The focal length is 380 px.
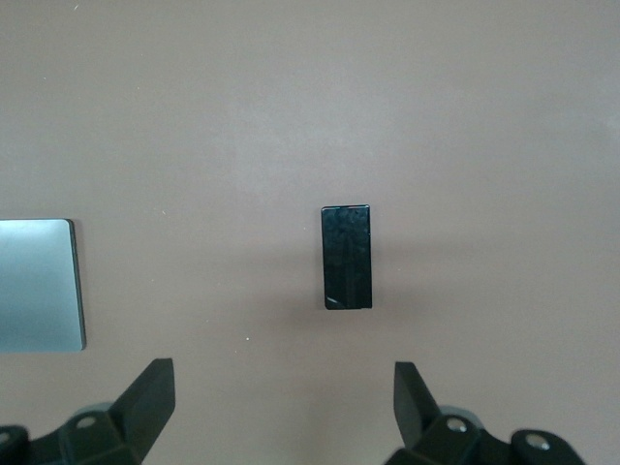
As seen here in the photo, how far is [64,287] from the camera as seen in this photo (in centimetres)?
57.9

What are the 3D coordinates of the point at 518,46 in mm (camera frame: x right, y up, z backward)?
(292, 267, -526)

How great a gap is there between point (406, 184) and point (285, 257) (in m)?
0.21

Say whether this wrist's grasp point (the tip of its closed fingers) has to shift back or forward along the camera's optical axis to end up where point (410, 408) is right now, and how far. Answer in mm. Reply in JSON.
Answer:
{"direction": "back", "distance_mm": 42}

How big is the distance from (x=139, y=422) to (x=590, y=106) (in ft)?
2.17

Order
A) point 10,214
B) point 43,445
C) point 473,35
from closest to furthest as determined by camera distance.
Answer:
1. point 43,445
2. point 473,35
3. point 10,214

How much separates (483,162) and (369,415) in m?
0.43

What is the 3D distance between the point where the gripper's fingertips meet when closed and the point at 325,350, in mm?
444

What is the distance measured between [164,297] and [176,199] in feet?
0.51

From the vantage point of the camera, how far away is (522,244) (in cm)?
56.0

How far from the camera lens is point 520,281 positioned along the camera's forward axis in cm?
56.7

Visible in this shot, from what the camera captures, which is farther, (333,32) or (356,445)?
(356,445)

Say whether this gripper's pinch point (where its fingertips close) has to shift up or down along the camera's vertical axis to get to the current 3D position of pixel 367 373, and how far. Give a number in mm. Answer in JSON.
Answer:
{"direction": "down", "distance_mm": 161}

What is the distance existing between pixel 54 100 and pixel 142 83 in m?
0.14

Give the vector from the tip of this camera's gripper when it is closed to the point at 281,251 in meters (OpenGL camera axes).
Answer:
(-0.036, 0.033, -0.408)

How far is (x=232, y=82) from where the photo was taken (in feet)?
1.78

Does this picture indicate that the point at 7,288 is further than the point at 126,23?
Yes

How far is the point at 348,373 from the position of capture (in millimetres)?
593

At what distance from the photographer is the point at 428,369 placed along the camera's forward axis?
588 millimetres

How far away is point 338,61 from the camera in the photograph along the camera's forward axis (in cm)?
53.6

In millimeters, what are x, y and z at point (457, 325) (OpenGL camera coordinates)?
(225, -142, -578)

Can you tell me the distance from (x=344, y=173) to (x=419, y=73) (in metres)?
0.18

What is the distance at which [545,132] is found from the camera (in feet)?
1.77

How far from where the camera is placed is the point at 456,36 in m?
0.53

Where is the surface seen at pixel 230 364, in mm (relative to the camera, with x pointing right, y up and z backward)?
(-131, -209, -597)

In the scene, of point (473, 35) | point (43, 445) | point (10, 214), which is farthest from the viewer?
point (10, 214)

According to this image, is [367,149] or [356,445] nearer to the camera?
[367,149]
